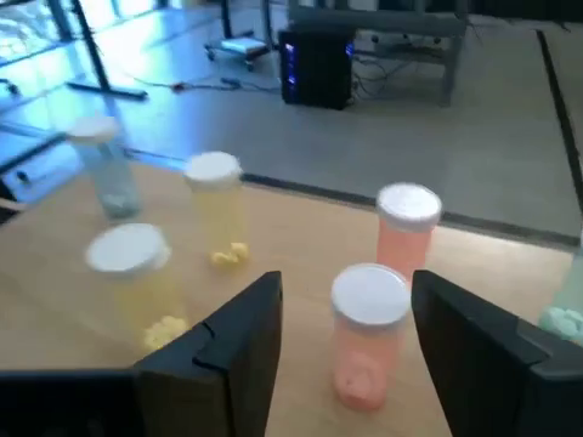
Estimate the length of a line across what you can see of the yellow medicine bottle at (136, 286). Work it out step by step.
Physical size ~ 2.5 cm
Opposite edges: (114, 300), (170, 266)
Size in pixels = sqrt((170 - 114)**2 + (300 - 266)**2) = 66 px
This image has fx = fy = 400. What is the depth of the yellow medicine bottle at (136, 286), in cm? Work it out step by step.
Distance = focal length * physical size / size in pixels = 400 * 2.5 / 66 = 15.2 cm
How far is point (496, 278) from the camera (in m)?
0.22
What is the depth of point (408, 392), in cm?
16.6
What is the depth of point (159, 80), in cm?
312.2
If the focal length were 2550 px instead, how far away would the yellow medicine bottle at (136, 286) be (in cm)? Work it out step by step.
Distance = focal length * physical size / size in pixels = 2550 * 2.5 / 66 = 96.6 cm
